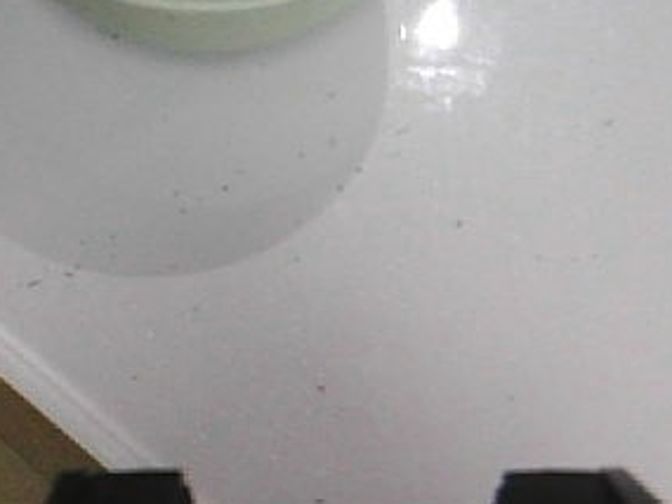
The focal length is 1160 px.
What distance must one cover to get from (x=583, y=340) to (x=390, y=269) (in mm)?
56

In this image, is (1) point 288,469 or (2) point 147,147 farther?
(2) point 147,147

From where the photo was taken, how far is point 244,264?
1.042ft

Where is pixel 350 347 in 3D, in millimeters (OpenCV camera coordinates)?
(4, 26, 312)

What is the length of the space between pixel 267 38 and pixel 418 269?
0.249ft

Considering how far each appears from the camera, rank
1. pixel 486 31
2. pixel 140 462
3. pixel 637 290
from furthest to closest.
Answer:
pixel 486 31, pixel 637 290, pixel 140 462

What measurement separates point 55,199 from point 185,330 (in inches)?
2.08

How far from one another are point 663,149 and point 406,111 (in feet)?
0.25

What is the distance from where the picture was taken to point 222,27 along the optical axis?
0.936 ft

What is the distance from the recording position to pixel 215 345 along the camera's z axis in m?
0.31

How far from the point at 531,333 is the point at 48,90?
0.15m

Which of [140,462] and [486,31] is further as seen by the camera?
[486,31]

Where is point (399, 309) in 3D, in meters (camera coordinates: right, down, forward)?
(0.017, 0.016, 0.317)

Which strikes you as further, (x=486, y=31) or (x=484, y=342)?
(x=486, y=31)

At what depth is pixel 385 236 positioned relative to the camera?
1.064 ft

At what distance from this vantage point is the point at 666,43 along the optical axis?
0.36 metres

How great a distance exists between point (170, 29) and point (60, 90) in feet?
0.19

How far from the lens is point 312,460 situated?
0.984ft

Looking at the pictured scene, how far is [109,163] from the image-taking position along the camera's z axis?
1.067ft

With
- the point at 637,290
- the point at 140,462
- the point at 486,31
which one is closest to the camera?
the point at 140,462

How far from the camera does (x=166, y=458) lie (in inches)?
11.68

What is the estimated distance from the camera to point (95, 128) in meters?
0.33

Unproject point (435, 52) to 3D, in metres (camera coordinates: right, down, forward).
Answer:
(0.030, -0.060, 0.347)
